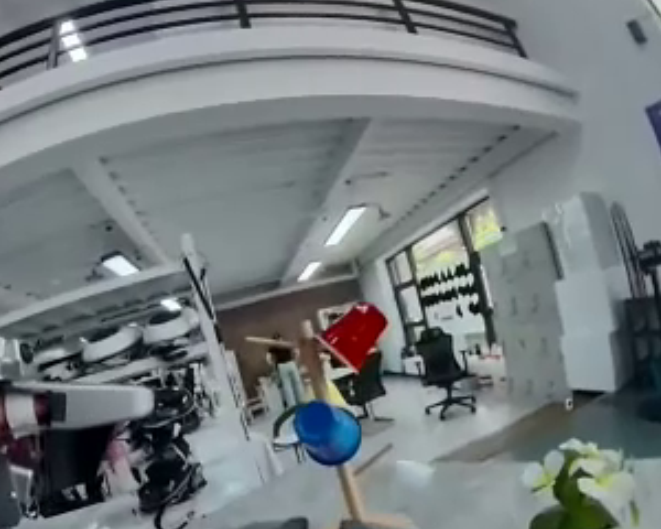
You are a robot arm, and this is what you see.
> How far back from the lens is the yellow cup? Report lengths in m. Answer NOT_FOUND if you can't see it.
NOT_FOUND
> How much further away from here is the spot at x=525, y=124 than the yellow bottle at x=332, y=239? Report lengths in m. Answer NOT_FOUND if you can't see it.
NOT_FOUND
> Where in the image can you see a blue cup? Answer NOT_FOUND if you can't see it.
x=329, y=433
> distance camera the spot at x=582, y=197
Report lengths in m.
2.56 m
